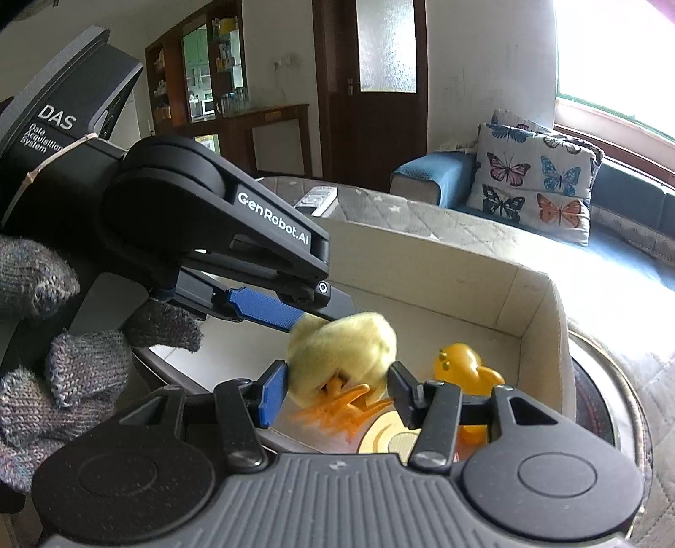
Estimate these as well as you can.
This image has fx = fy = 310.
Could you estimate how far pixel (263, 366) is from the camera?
Maybe 9.1 in.
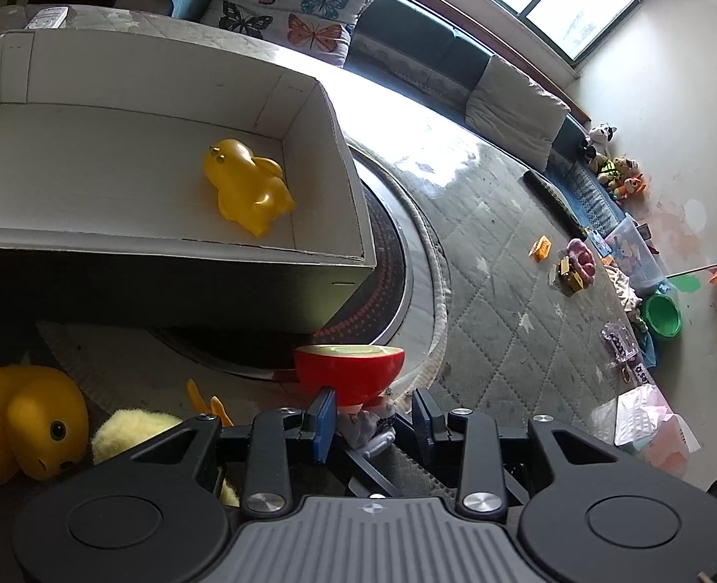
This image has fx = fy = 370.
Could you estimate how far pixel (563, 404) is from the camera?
Maybe 12.0 in.
